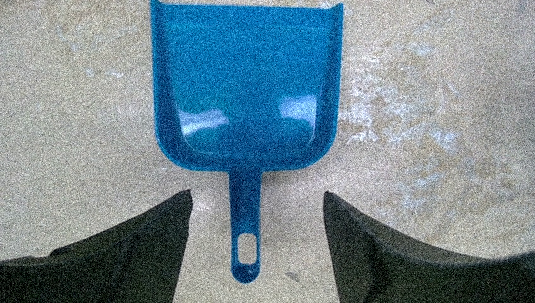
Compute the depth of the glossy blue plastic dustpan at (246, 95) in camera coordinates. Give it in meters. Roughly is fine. 0.19 m
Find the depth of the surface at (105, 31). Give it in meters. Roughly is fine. 0.18 m
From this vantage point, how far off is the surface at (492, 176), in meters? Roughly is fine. 0.22 m
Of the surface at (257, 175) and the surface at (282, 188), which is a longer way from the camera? the surface at (282, 188)
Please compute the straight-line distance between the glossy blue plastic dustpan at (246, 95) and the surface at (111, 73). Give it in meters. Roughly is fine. 0.10 m
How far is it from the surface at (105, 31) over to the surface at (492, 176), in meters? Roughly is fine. 0.31 m
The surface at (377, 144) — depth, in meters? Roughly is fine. 0.21 m
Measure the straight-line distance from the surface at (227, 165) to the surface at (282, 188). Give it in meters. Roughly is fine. 0.05 m
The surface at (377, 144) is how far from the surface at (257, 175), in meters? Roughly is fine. 0.10 m
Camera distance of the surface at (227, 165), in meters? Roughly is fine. 0.18 m
